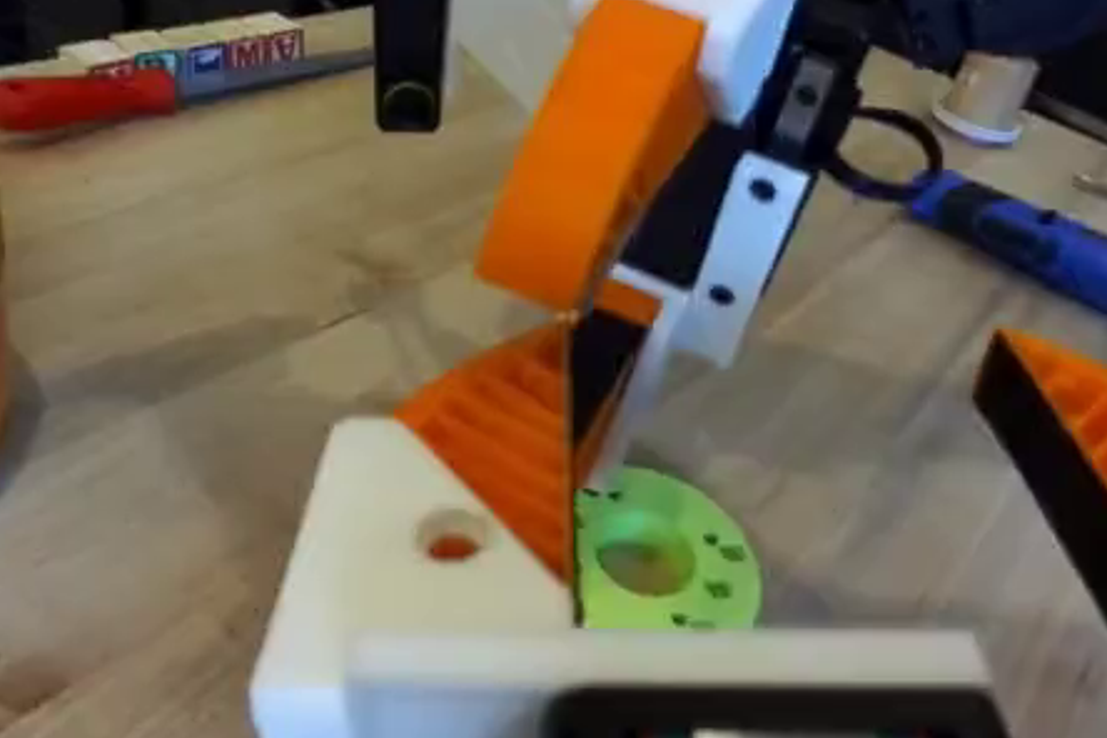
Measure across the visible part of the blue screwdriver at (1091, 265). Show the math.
Physical size ≈ 4.4 cm
Endpoints: (1076, 297), (1106, 234)
Size in the image = √((1106 - 1076)² + (297 - 234)²) = 70 px
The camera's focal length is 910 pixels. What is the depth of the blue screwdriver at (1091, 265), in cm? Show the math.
Distance from the camera = focal length × physical size / size in the image = 910 × 4.4 / 70 = 57.2 cm
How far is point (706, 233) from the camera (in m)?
0.257
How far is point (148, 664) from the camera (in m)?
0.285
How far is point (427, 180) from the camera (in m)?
0.557
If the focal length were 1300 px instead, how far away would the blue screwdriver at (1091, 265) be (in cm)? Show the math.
Distance from the camera = focal length × physical size / size in the image = 1300 × 4.4 / 70 = 81.7 cm
